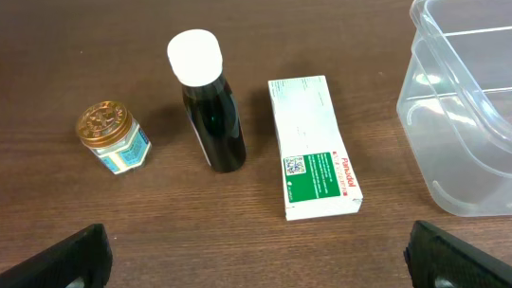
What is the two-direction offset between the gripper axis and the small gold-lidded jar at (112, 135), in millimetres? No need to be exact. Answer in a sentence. To center the small gold-lidded jar at (112, 135) on the tool axis, the gripper moves 109mm left and 31mm down.
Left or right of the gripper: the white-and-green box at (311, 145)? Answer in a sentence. Relative to the end effector, the white-and-green box at (311, 145) falls on the right.
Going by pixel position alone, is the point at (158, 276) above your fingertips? No.
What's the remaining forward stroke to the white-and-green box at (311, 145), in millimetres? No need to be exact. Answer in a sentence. Along where the gripper points, the separation between its tips and the white-and-green box at (311, 145) is 126mm.
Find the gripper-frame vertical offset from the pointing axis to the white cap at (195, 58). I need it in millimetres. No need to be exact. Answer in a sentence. On the wrist cam picture, the white cap at (195, 58) is away from where the fingers aim, vertically, by 32mm up.
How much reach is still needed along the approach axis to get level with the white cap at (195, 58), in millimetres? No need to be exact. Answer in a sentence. Along the tool axis, the white cap at (195, 58) sits beyond the tool tip by 103mm.
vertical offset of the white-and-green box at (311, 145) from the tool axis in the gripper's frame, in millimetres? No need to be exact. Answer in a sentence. The gripper's vertical error to the white-and-green box at (311, 145), expressed in its own frame, is 36mm down.
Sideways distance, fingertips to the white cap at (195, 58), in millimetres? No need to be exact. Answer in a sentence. Laterally, the white cap at (195, 58) lies away from the gripper tips by 37mm left.
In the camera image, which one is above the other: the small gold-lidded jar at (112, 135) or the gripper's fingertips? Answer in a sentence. In the camera image, the small gold-lidded jar at (112, 135) is above the gripper's fingertips.
